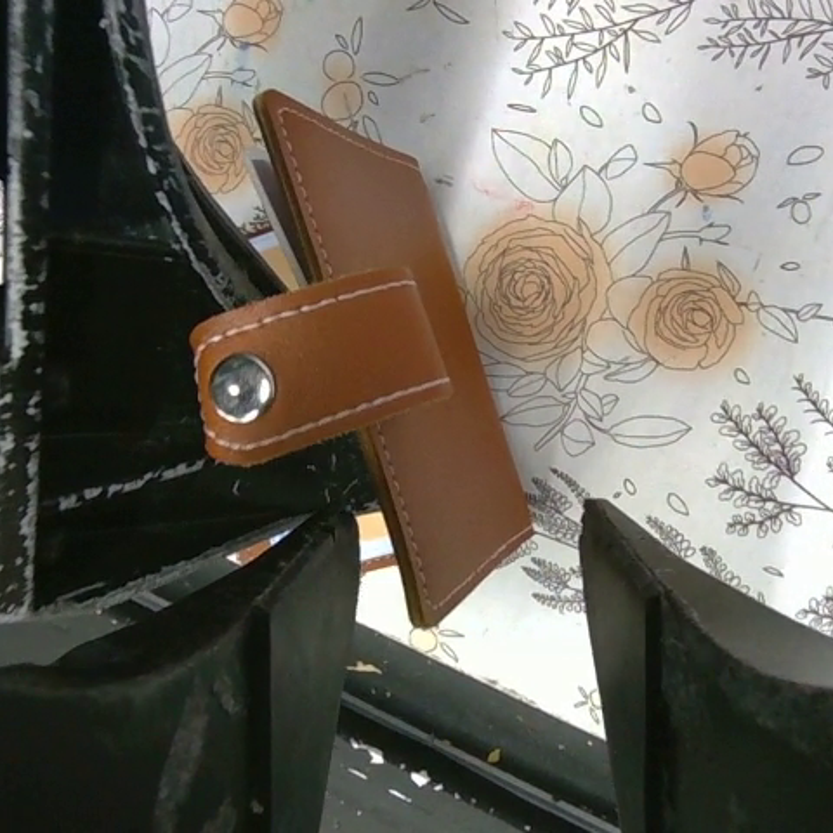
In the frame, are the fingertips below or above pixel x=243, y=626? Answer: Above.
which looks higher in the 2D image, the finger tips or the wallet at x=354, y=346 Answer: The wallet at x=354, y=346.
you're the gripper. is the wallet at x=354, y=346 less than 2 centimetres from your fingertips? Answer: Nope.
